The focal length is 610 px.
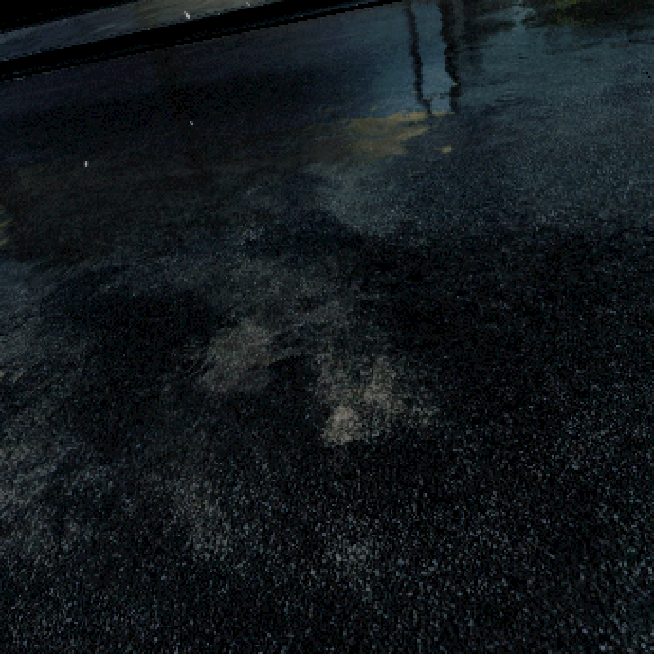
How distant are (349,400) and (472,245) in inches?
42.9

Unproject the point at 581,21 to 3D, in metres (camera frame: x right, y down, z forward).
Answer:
(2.35, -2.83, 5.37)

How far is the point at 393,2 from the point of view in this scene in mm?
8156

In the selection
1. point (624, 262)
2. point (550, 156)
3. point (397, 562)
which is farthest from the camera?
point (550, 156)

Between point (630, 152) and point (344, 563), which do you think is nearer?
point (344, 563)

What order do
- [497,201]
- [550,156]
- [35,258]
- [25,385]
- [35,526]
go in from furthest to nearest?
[35,258] > [550,156] > [497,201] > [25,385] > [35,526]

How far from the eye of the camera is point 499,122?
156 inches

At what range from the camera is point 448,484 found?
1921 mm

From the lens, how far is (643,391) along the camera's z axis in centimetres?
202

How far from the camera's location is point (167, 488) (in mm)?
2152

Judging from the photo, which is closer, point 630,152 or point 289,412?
point 289,412

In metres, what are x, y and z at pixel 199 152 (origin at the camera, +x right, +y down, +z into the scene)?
(-1.06, -1.46, 4.87)

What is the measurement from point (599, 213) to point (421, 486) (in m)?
1.70

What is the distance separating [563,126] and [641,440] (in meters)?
2.47

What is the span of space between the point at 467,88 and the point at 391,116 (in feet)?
2.25

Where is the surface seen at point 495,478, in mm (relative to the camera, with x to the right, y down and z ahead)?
(499, 438, 1900)

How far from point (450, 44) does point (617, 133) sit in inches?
114

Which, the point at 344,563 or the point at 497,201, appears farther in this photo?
the point at 497,201

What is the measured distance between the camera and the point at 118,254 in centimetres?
368

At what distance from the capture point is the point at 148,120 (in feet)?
19.9

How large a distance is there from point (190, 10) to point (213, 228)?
29.9 ft

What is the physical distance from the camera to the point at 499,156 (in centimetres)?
357

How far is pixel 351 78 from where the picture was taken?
18.3 ft
